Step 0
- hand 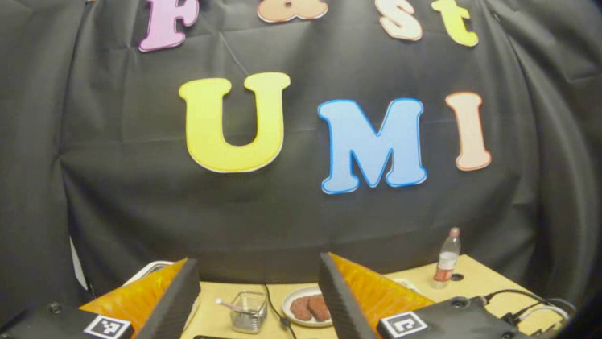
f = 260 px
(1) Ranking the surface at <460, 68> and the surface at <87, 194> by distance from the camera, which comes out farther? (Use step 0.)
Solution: The surface at <460, 68>
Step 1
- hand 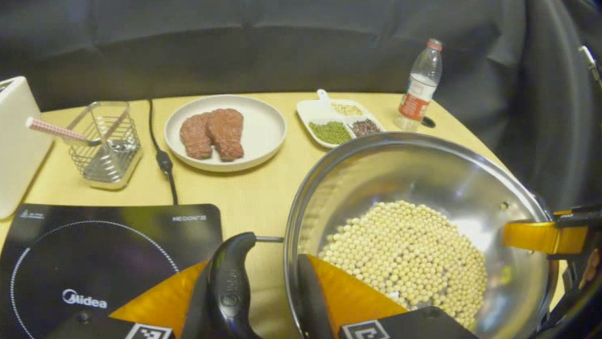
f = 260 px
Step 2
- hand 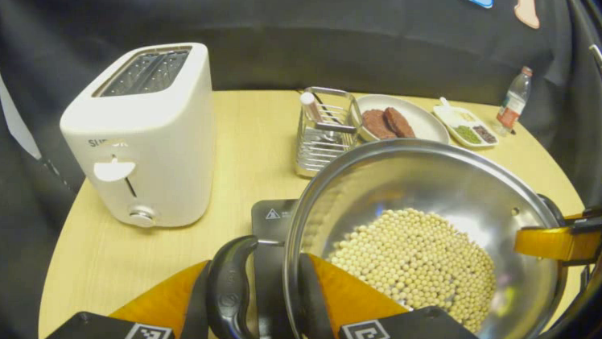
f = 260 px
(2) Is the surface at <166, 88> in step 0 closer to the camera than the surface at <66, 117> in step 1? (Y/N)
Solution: N
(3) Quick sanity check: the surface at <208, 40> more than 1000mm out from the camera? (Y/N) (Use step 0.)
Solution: N
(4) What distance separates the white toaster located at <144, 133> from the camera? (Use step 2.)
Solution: 181mm
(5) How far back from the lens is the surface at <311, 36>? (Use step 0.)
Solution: 805mm
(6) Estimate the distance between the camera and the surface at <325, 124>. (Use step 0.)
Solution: 825mm
